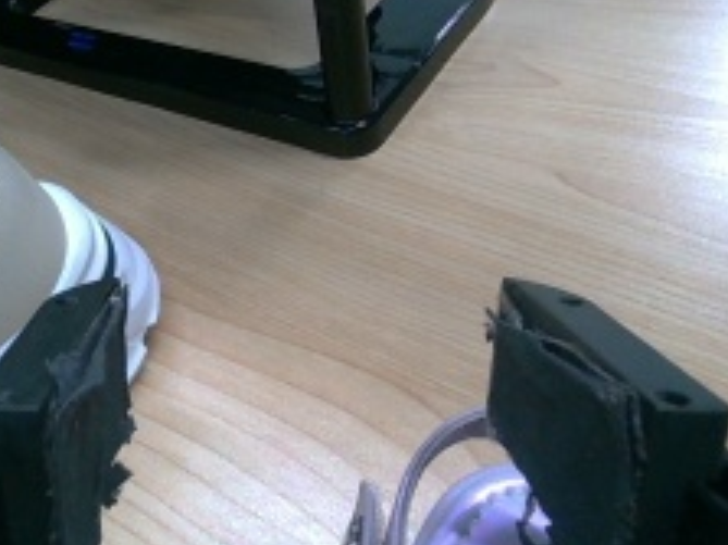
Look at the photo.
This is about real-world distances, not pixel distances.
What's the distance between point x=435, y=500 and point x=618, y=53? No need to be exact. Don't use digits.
Twenty centimetres
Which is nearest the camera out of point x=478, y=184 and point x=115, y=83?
Point x=478, y=184
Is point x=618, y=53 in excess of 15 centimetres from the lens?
Yep
